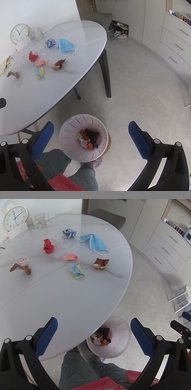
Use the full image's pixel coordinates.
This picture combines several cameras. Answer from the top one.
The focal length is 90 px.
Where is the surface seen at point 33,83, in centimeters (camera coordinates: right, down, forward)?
(-26.5, -5.3, 31.8)

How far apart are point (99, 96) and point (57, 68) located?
2.647 ft

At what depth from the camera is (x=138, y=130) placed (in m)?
0.08

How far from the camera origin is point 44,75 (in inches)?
12.81

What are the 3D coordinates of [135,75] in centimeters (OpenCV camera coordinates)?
(56.7, -28.8, 118.7)

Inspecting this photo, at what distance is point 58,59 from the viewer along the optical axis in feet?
1.19

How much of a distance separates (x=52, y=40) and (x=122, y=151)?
1.09m

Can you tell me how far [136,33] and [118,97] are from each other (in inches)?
59.78

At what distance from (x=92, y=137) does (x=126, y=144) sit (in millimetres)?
443

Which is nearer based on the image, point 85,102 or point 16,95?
point 16,95

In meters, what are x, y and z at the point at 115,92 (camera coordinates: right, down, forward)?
(0.241, -0.032, 1.090)

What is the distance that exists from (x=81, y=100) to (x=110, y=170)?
88.9 centimetres

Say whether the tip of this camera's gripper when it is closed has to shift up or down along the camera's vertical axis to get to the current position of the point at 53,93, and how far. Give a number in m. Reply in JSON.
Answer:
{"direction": "up", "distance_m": 0.045}

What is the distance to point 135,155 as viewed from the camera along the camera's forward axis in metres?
0.72

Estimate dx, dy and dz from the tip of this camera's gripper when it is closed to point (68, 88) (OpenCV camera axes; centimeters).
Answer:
(-7.8, -6.2, 14.9)

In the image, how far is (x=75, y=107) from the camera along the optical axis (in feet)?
3.47

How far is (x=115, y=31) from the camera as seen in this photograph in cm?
184.3

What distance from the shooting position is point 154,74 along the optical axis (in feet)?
3.81

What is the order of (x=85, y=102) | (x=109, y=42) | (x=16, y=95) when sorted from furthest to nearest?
(x=109, y=42), (x=85, y=102), (x=16, y=95)

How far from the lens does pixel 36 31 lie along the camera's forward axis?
0.53m

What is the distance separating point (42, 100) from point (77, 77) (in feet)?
0.47

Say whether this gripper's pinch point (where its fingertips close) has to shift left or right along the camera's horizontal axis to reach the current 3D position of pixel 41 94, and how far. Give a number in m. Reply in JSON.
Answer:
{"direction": "left", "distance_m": 0.189}

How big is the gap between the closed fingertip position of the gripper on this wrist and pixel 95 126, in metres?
0.46

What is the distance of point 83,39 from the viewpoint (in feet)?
1.40

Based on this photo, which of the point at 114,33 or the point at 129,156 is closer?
the point at 129,156

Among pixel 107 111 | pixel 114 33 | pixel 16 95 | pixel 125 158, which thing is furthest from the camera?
pixel 114 33

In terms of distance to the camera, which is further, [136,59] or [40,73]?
[136,59]
